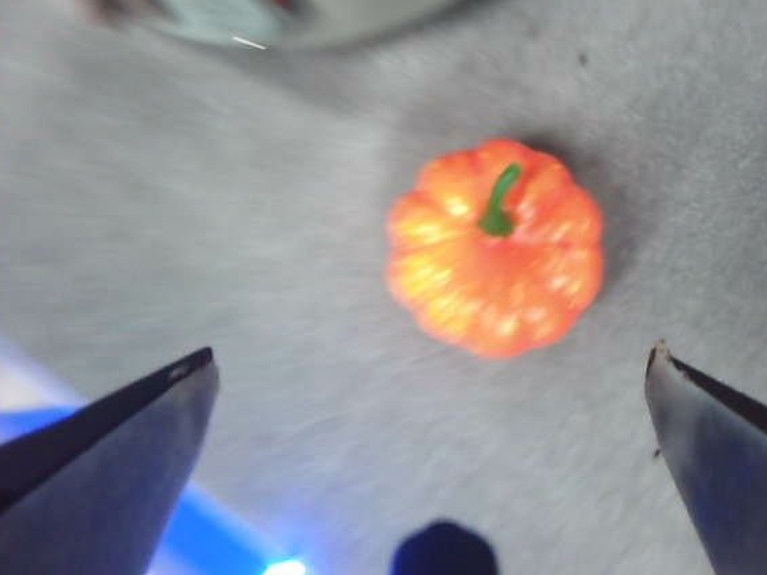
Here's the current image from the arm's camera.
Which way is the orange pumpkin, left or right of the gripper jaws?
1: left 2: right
2
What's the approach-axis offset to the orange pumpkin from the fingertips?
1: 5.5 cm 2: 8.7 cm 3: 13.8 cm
2
